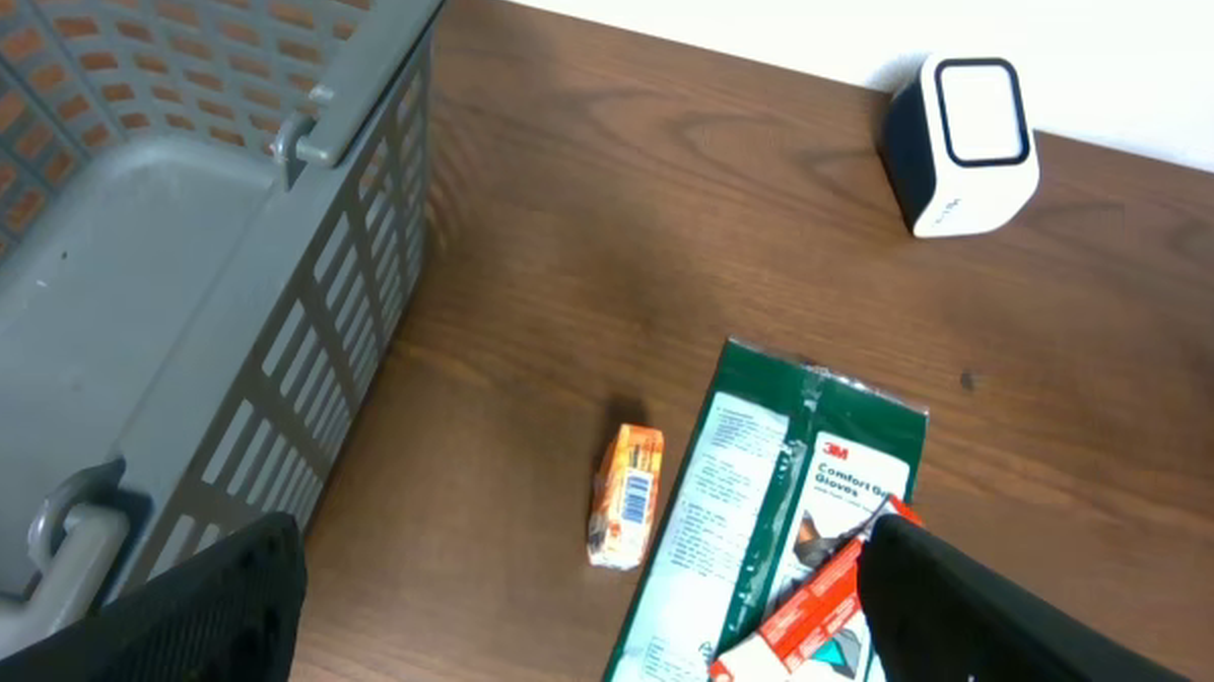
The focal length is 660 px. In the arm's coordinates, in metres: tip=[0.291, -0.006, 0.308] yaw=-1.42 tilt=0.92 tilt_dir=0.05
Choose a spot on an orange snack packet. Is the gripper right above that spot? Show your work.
Orange snack packet: pixel (624, 502)
Going straight down, the gripper lands at: (495, 616)
Error right in the picture ≈ 0.065 m
Error up in the picture ≈ 0.057 m
Picture right, in the arm's axes = (cos(yaw), sin(yaw)) = (cos(-1.42), sin(-1.42)) = (0.150, -0.989)
Picture up, in the arm's axes = (-sin(yaw), cos(yaw)) = (0.989, 0.150)
Move = error right × picture right + error up × picture up = 0.065 × (0.150, -0.989) + 0.057 × (0.989, 0.150) = (0.066, -0.056) m
Target = tip + move = (0.291, -0.006) + (0.066, -0.056) = (0.357, -0.062) m
Length of the move = √(0.066² + (-0.056)²) = 0.087 m
Lined up (within 0.02 m)? 0.087 ≥ 0.02, so no
